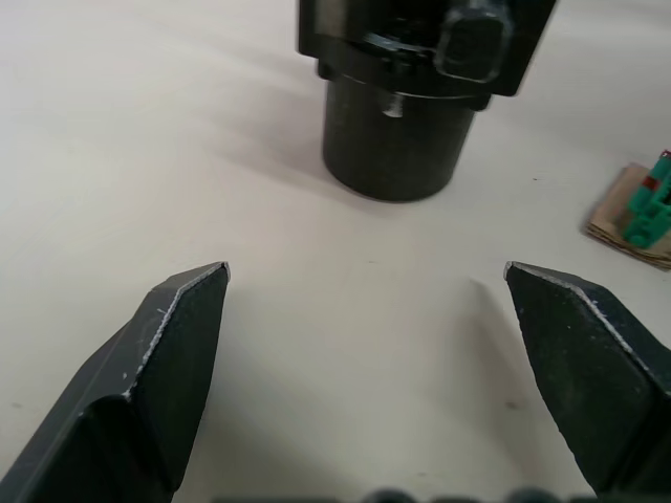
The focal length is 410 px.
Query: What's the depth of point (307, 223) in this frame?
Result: 0.127 meters
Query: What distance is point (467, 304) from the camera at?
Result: 0.111 meters
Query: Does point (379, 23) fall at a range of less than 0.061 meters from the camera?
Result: no
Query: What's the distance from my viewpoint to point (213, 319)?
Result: 0.091 meters
